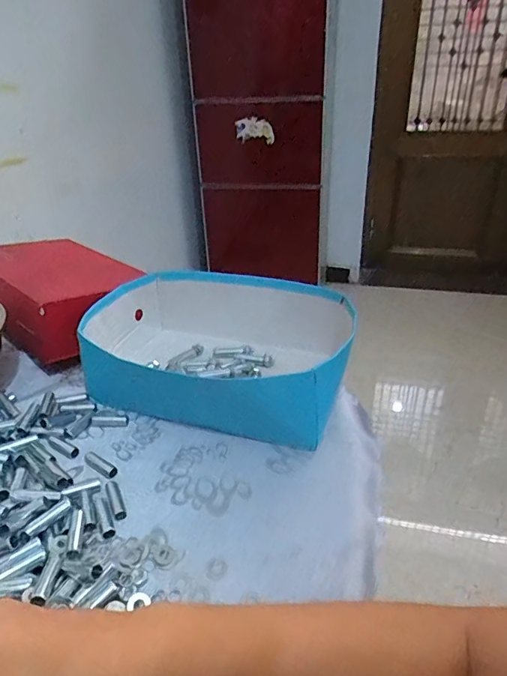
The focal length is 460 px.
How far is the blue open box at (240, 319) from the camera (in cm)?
56.8
